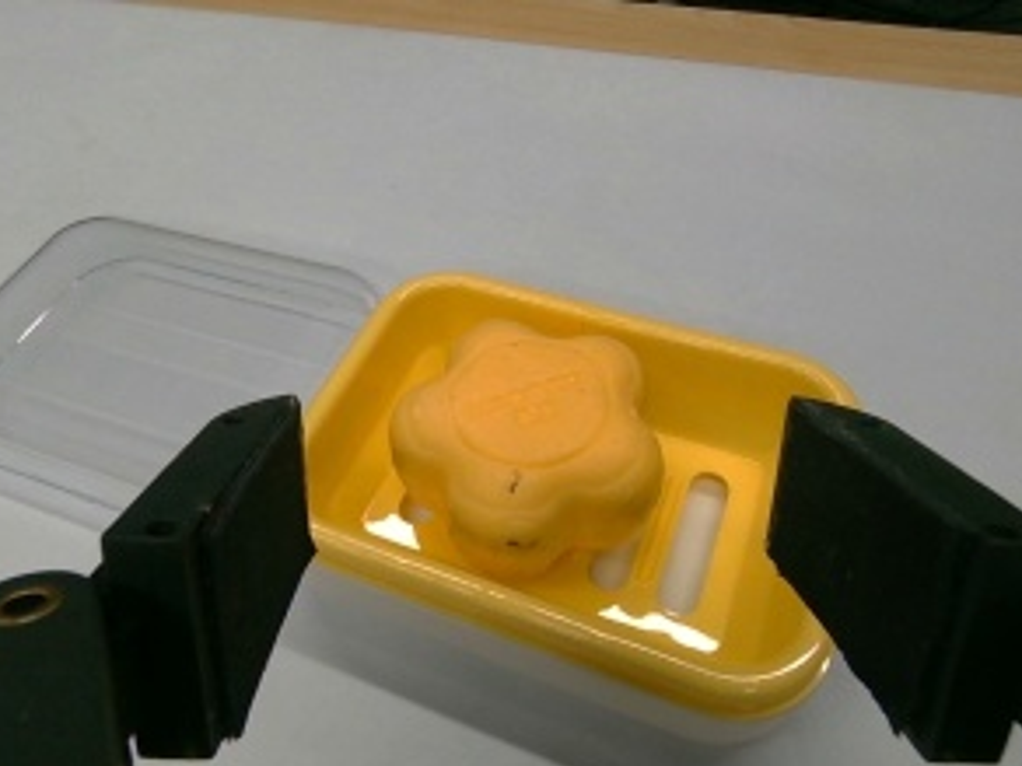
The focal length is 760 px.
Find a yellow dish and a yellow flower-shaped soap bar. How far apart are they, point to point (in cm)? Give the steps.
Yellow dish: pixel (670, 617), depth ≈ 18.0 cm
Yellow flower-shaped soap bar: pixel (519, 435), depth ≈ 16.8 cm
Offset in the image plane ≈ 5.7 cm
Depth offset = 18.0 − 16.8 = 1.2 cm
Total distance = √(offset in the image plane² + depth offset²) = √(5.7² + 1.2²) = 5.8 cm
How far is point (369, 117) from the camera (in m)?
0.33
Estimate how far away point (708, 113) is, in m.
0.32
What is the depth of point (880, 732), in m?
0.17
